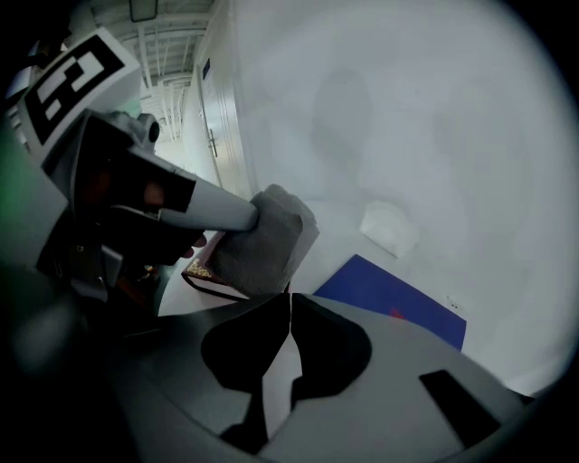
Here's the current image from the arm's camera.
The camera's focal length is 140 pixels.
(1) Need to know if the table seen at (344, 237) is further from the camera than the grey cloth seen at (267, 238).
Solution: yes
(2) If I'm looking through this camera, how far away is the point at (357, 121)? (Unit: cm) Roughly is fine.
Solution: 30 cm
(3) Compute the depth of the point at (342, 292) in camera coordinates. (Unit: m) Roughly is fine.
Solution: 0.18 m
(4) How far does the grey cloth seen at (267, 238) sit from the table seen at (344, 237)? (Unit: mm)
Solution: 198 mm
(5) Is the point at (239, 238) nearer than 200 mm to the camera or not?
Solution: yes
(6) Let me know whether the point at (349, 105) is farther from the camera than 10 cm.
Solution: yes
